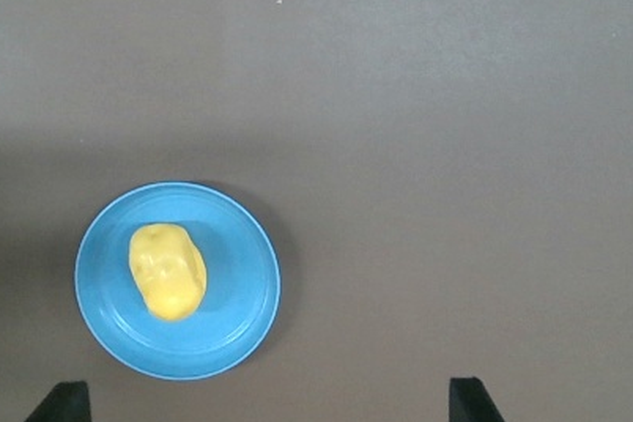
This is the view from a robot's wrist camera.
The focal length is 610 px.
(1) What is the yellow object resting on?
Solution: A blue plate
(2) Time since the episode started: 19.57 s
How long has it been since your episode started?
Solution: It has been 19.57 seconds since the episode started.
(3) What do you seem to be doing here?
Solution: I seem to be either picking up a yellow object from a plate or having just put it there.
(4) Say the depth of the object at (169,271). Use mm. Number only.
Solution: 547
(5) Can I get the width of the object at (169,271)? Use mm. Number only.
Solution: 61
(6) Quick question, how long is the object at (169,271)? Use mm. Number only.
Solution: 89
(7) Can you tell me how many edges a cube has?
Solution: A cube has 12 edges.
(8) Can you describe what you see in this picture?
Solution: I see a smooth, lumpy yellow object on a round blue plate, on a plain grey-brown surface, with two dark gripper tips at the bottom edge.
